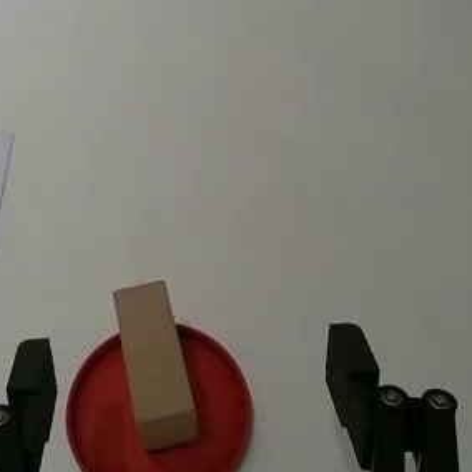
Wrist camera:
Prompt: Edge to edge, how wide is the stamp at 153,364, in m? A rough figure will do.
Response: 0.02 m

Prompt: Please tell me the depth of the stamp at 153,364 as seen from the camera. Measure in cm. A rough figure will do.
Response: 21 cm

